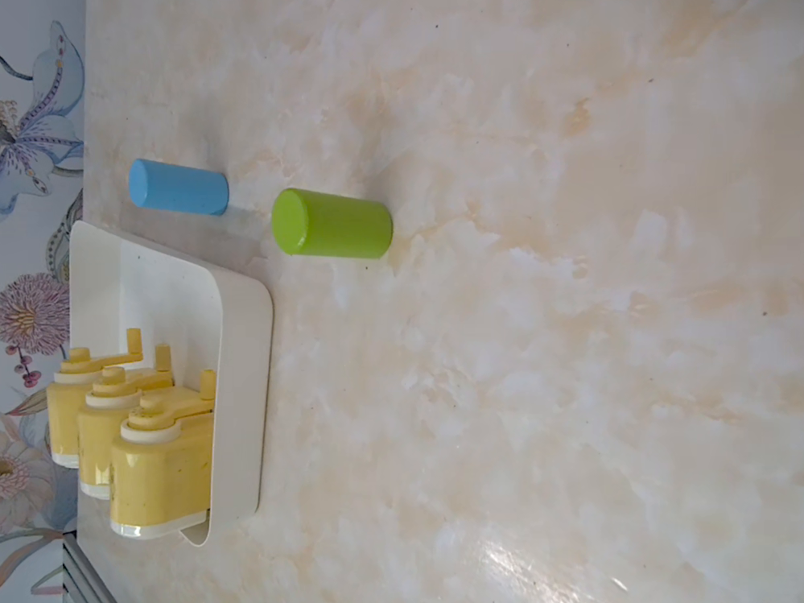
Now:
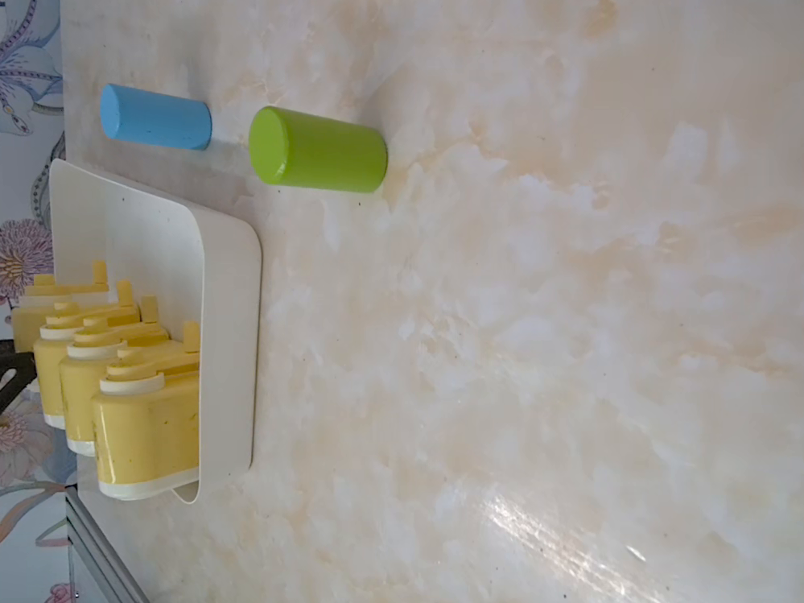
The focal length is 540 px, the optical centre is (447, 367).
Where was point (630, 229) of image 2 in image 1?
[606, 297]
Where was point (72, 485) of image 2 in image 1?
[71, 532]
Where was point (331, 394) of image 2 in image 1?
[338, 440]
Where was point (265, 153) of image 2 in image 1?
[286, 227]
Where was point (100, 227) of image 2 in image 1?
[115, 282]
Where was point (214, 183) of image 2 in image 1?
[229, 245]
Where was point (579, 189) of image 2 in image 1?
[562, 261]
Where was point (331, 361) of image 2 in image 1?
[338, 409]
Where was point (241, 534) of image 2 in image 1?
[246, 577]
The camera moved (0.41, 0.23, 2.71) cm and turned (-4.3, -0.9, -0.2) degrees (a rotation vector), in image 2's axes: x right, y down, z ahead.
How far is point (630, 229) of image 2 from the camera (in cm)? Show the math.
Same point in image 1: (606, 297)
Lens distortion: small, but non-square pixels can throw off triangulation
Estimated depth ≈ 19.1 cm
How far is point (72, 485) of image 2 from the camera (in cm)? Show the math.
Same point in image 1: (71, 532)
Lens distortion: small, but non-square pixels can throw off triangulation
Estimated depth ≈ 70.9 cm
